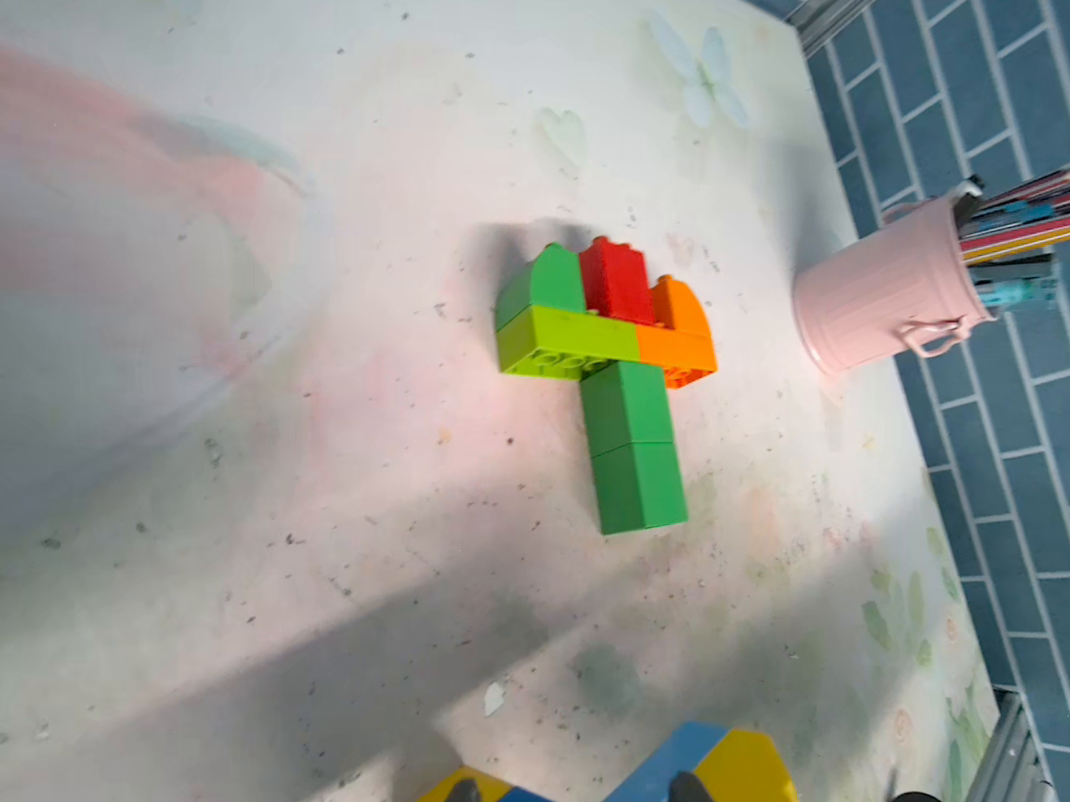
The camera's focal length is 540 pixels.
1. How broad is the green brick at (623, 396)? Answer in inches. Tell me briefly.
Measured across, the green brick at (623, 396) comes to 1.7 inches.
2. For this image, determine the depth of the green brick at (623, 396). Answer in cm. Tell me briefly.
From the lens, the green brick at (623, 396) is about 26.7 centimetres away.
